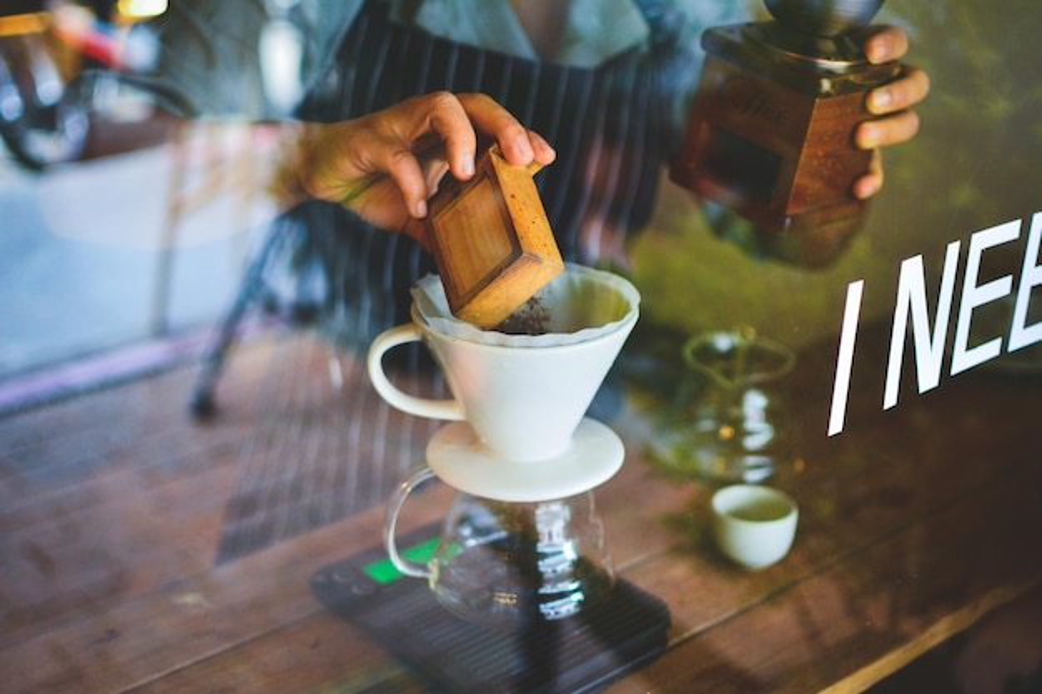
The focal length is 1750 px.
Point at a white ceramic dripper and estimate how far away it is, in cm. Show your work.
Pixel: (521, 388)
Endpoints: (428, 451), (638, 312)
Apparent size = sqrt((638 - 428)**2 + (451 - 312)**2) = 252 px
Physical size ~ 13.0 cm
Distance from the camera = focal length * physical size / apparent size = 1750 * 13.0 / 252 = 90.3 cm
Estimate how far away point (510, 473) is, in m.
0.91
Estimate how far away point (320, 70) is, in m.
0.94
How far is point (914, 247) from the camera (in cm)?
107.4
